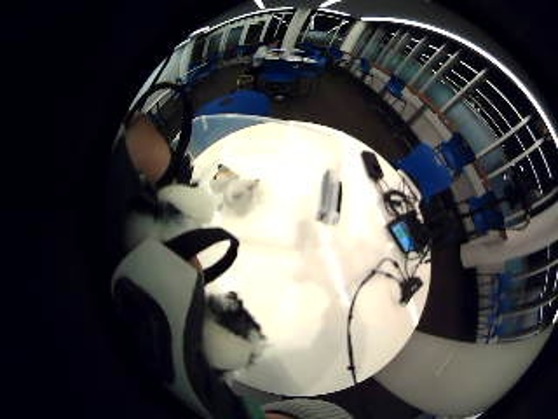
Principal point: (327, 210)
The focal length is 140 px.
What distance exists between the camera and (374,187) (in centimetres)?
55.9

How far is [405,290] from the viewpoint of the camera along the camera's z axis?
394 mm

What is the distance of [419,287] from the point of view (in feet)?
1.312

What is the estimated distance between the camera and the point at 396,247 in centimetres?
46.7

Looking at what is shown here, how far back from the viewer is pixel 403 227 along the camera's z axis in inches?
18.43

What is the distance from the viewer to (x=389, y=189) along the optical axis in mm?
590

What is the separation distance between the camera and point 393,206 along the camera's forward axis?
51.6cm

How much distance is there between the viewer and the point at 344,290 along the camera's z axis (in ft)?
1.156
